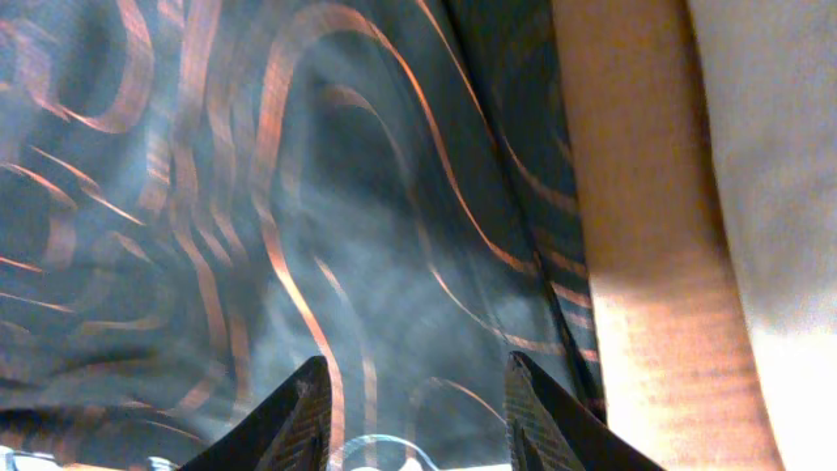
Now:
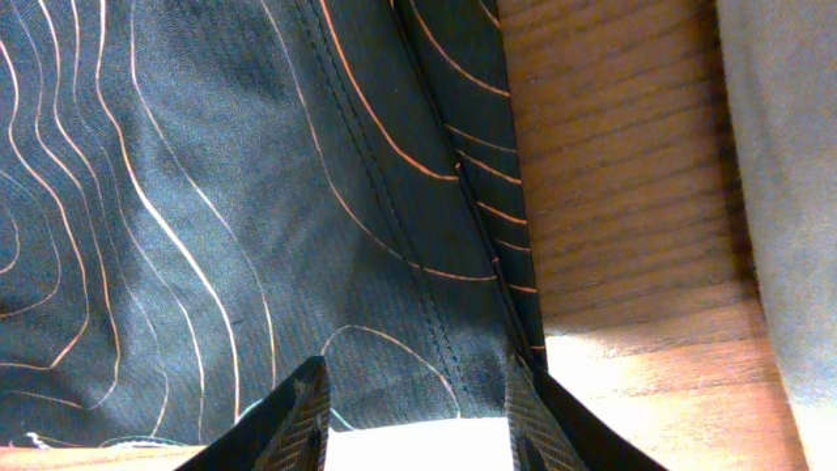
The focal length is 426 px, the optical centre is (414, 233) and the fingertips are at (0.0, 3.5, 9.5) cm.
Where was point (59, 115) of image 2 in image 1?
[217, 208]
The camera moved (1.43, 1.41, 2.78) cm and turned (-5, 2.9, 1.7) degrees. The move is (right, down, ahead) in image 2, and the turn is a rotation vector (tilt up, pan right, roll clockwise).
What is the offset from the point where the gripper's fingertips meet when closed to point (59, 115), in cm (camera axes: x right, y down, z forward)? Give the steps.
Same point in image 1: (217, 208)
Lens distortion: small
Corrected for the turn = (217, 208) rotated by (5, -2.9, -1.7) degrees = (187, 176)
Shift in x = 187 − 59 = 128 px
Pixels from centre = 187 − 414 = -227 px
Depth = (focal length × move right − pixels from centre × move ahead) / shift = (426 × 1.43 − (-227) × 2.78) / 128 = (609.18 − (-631.06)) / 128 = 1240.24 / 128 = 9.7 cm
Right of the camera = (x − centre x) × depth / focal length = (59 − 414) × 9.7 / 426 = -8.1 cm
Down from the camera = (y − centre y) × depth / focal length = (115 − 233) × 9.7 / 426 = -2.7 cm
From the fingertips = (right, down, depth) − fingertips = (-8.1, -2.7, 9.7) − (0.0, 3.5, 9.5) = (-8.1, -6.2, 0.2) cm
Between the fingers? no
